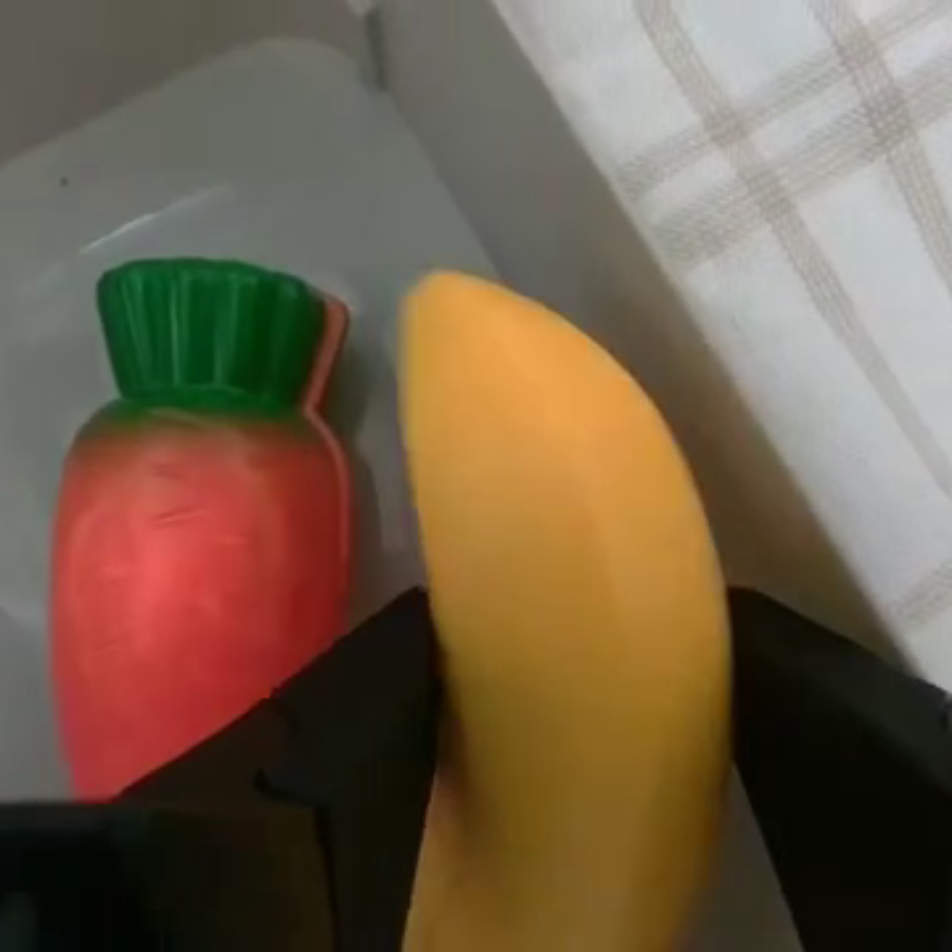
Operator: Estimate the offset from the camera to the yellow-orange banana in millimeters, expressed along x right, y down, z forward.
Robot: (4, 4, 76)
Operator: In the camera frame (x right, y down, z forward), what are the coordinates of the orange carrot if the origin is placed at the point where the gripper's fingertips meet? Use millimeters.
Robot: (-46, -9, -10)
